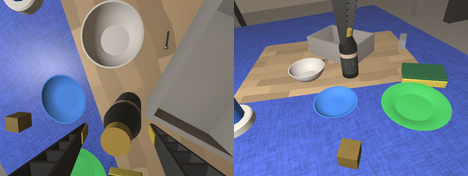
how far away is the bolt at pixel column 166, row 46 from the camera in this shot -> 21.4cm, roughly.
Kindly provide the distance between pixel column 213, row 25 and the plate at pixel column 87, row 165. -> Close to 37.6cm.
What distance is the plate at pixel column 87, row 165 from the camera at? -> 28.6cm or so.
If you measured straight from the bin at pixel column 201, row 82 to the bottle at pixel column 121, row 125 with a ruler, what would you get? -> approx 17.9cm
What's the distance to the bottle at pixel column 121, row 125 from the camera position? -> The bottle at pixel column 121, row 125 sits about 12.2cm away.
